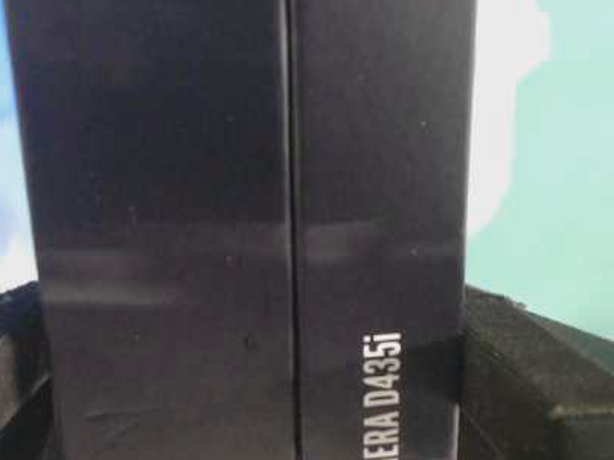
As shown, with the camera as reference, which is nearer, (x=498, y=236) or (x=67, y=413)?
(x=67, y=413)

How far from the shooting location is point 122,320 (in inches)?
4.53

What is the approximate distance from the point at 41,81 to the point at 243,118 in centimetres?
2.3

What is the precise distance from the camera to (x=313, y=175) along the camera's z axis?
113 millimetres

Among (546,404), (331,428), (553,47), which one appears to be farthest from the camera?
(553,47)

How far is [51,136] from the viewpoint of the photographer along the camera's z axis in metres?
0.107

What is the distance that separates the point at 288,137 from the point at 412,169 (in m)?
0.015

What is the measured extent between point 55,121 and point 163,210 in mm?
16

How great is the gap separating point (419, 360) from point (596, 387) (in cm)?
2.5

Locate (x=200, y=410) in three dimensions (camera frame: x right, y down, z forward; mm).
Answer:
(-13, 22, 120)

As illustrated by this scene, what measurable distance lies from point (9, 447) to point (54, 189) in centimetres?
4.3

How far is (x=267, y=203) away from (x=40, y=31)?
32 millimetres

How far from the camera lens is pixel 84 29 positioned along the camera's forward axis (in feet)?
0.340

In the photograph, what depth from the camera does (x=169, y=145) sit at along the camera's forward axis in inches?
4.31

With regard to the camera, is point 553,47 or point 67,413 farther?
point 553,47

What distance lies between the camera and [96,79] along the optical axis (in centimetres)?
10.6

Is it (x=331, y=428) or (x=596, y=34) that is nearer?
(x=331, y=428)

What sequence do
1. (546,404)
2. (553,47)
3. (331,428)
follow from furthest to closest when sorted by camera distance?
(553,47) > (331,428) > (546,404)

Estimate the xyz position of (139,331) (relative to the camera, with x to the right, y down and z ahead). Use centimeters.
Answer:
(-2.0, 1.2, 11.6)

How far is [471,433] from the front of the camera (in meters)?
0.135

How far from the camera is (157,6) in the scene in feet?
0.342

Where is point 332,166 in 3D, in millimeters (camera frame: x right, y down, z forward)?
(3, -7, 113)

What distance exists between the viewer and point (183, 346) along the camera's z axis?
11.7 centimetres
